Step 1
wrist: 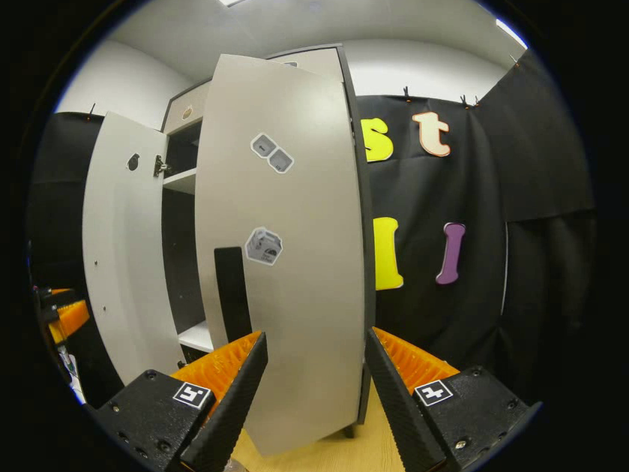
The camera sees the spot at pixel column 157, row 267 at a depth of forty-six centimetres.
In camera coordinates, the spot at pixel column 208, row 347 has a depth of forty-four centimetres.
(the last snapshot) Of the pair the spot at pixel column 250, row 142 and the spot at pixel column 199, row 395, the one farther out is the spot at pixel column 250, row 142.
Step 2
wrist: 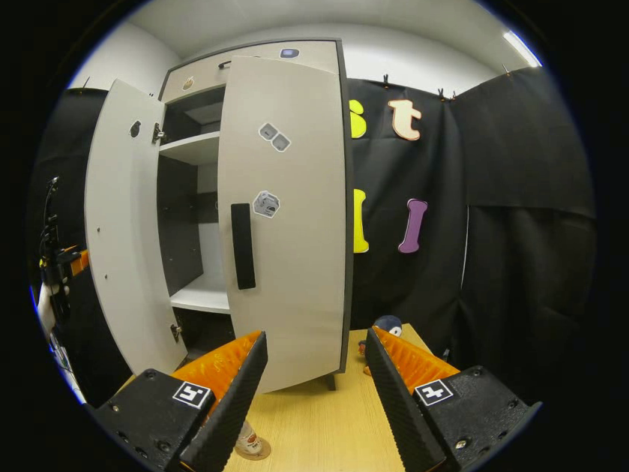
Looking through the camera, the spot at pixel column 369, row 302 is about one hundred seven centimetres away.
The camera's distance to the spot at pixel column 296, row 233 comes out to forty-four centimetres.
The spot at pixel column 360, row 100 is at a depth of ninety-one centimetres.
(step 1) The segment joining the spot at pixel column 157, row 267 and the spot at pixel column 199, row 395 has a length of fifty-three centimetres.
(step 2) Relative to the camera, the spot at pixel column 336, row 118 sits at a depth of forty-one centimetres.
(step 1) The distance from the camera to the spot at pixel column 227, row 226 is thirty-seven centimetres.
